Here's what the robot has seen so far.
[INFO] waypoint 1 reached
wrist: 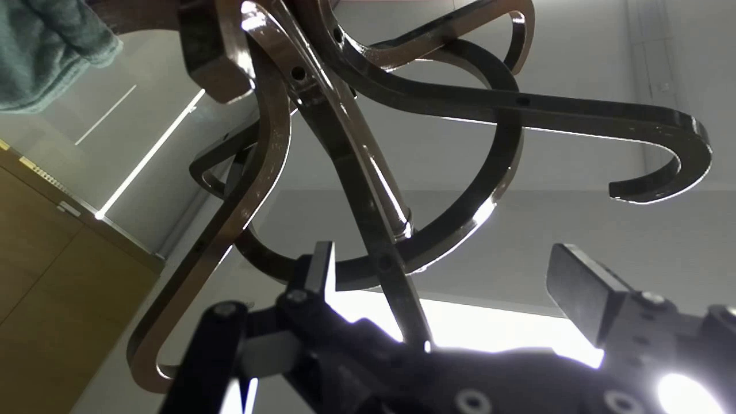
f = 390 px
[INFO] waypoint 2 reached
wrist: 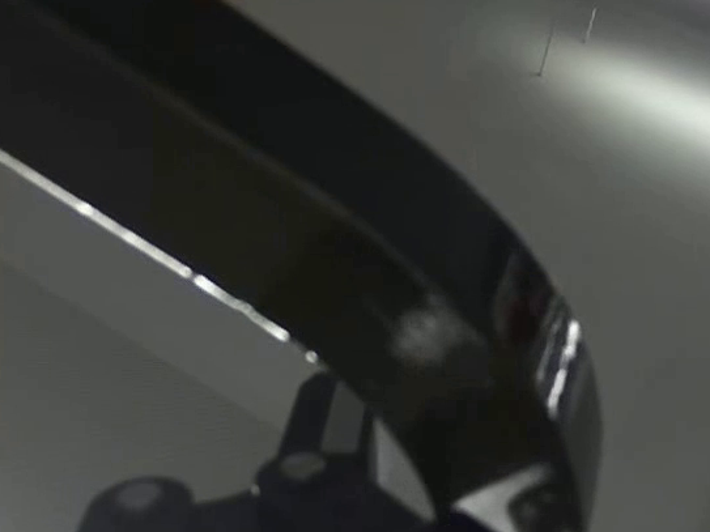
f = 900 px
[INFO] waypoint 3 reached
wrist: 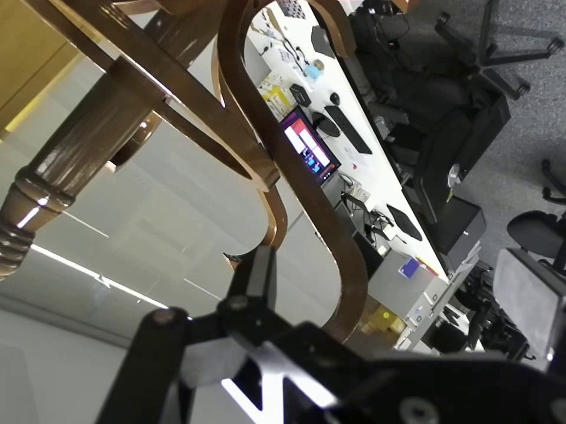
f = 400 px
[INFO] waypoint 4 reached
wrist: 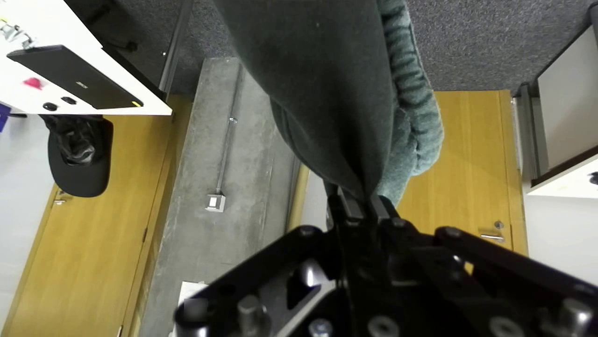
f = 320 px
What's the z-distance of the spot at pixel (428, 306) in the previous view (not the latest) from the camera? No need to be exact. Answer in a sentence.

The distance between the lens and the spot at pixel (428, 306) in the previous view (not the latest) is 4.5 meters.

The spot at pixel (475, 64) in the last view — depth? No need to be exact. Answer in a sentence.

In camera coordinates, the spot at pixel (475, 64) in the last view has a depth of 1.9 meters.

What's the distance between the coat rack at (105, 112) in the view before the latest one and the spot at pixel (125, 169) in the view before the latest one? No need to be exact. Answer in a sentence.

The actual distance between the coat rack at (105, 112) in the view before the latest one and the spot at pixel (125, 169) in the view before the latest one is close to 2.4 meters.

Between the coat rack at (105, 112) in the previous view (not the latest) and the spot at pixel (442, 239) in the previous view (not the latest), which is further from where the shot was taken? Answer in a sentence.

Of the pair the spot at pixel (442, 239) in the previous view (not the latest) and the coat rack at (105, 112) in the previous view (not the latest), the one farther out is the spot at pixel (442, 239) in the previous view (not the latest).

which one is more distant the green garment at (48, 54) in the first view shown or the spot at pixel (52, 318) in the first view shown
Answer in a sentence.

As for the green garment at (48, 54) in the first view shown and the spot at pixel (52, 318) in the first view shown, the farther away is the spot at pixel (52, 318) in the first view shown.

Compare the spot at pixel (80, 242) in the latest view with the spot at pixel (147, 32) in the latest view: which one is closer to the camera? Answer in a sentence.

Comparing the spot at pixel (80, 242) in the latest view with the spot at pixel (147, 32) in the latest view, the nearer to the camera is the spot at pixel (147, 32) in the latest view.

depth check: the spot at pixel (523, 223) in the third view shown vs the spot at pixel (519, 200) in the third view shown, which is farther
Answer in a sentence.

Measured from the camera, the farther of the spot at pixel (523, 223) in the third view shown and the spot at pixel (519, 200) in the third view shown is the spot at pixel (519, 200) in the third view shown.

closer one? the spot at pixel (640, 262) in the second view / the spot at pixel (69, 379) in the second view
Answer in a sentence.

Of the spot at pixel (640, 262) in the second view and the spot at pixel (69, 379) in the second view, the lower depth value goes to the spot at pixel (69, 379) in the second view.

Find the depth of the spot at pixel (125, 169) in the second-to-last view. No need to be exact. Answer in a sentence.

The estimated depth of the spot at pixel (125, 169) in the second-to-last view from the camera is 2.5 meters.

